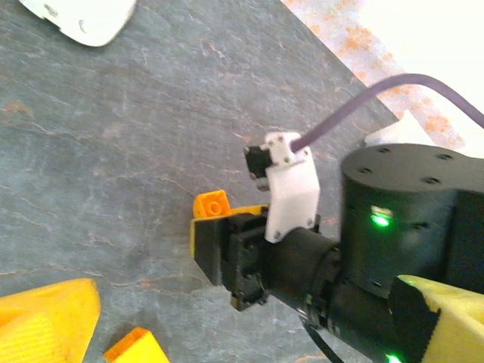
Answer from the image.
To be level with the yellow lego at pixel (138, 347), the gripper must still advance 71 millimeters.
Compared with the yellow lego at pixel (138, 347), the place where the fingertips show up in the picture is higher.
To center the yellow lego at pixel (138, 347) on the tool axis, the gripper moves 75 millimeters to the left and 130 millimeters down.
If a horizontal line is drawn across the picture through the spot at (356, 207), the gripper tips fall below it.
